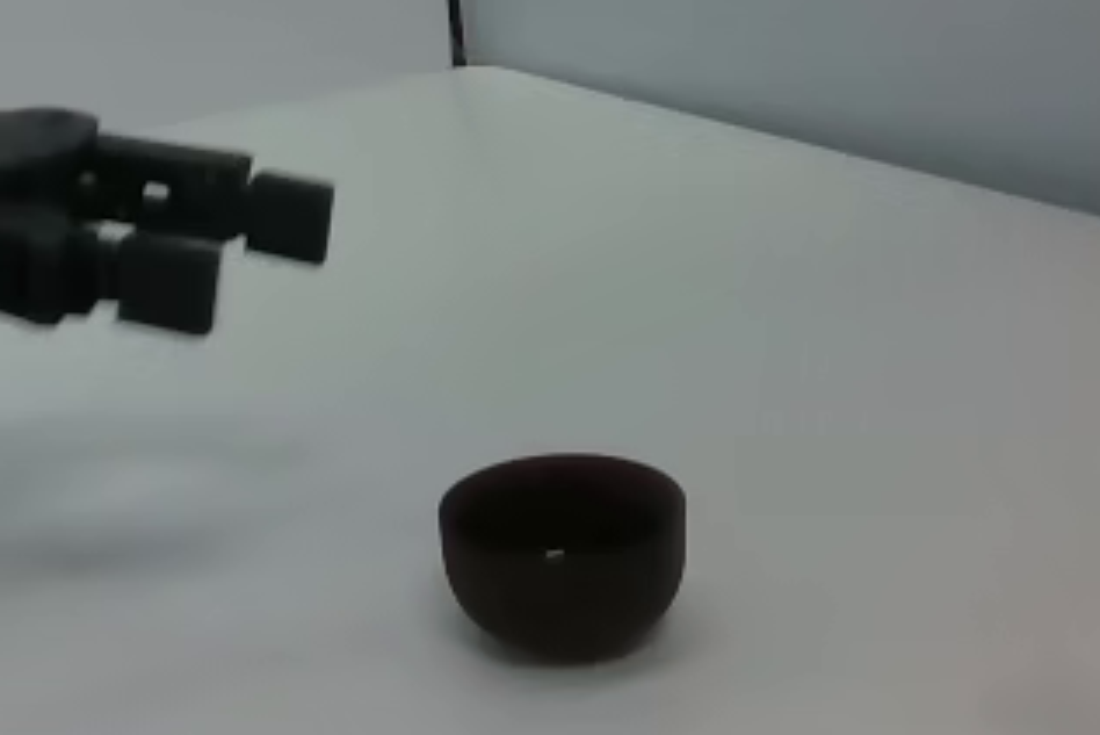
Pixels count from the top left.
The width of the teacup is 4.8 centimeters.
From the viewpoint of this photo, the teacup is 45.1 centimeters away.
